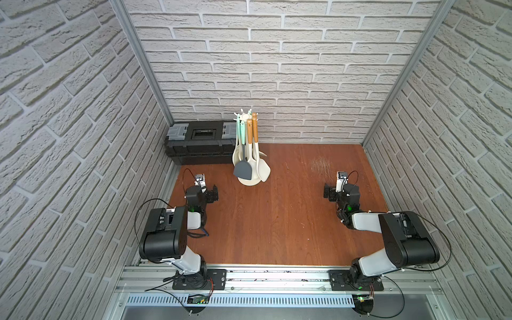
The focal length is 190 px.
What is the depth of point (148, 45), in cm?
83.0
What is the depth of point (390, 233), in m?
0.480
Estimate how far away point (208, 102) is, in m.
1.047
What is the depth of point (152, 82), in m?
0.924
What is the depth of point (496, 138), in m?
0.552
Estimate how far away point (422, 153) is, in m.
0.816
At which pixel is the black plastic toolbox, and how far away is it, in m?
(186, 143), 0.985 m
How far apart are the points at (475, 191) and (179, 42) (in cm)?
120.8
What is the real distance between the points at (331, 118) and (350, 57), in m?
0.341
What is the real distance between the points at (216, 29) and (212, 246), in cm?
90.5
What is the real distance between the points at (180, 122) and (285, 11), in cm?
77.7
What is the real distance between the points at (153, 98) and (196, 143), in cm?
30.5
